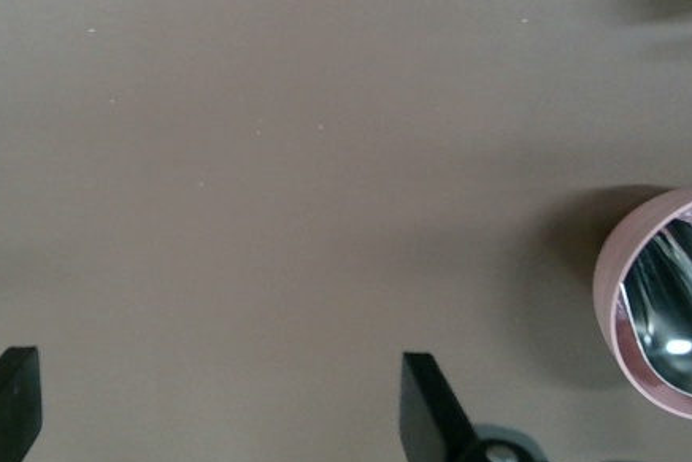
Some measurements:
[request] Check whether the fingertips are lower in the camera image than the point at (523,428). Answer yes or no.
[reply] No
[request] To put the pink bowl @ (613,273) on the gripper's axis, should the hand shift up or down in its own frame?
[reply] Down
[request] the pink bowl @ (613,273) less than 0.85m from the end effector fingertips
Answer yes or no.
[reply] Yes
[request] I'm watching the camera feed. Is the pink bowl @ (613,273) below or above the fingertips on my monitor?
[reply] Above
